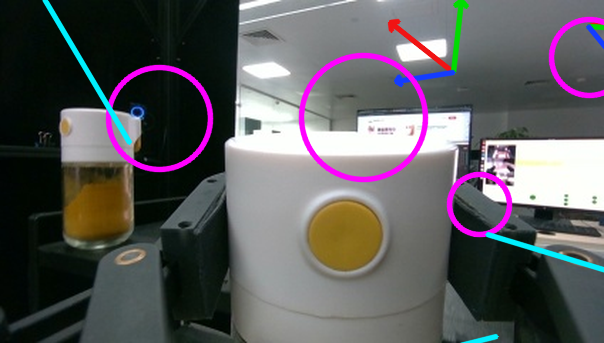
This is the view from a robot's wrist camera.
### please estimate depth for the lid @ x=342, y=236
About 62 millimeters.

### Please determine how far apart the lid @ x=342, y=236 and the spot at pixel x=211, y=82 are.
About 1468 millimeters.

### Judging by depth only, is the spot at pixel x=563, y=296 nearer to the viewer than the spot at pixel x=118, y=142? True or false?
True.

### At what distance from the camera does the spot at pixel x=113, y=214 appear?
About 270 millimeters.

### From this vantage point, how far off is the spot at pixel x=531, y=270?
About 69 millimeters.

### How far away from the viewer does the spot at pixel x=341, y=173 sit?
About 61 millimeters.

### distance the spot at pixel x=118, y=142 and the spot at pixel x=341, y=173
About 270 millimeters.

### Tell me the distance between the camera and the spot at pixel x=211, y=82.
About 1406 millimeters.

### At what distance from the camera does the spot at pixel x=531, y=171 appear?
About 1469 millimeters.

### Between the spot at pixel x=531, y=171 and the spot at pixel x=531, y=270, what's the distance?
About 1748 millimeters.

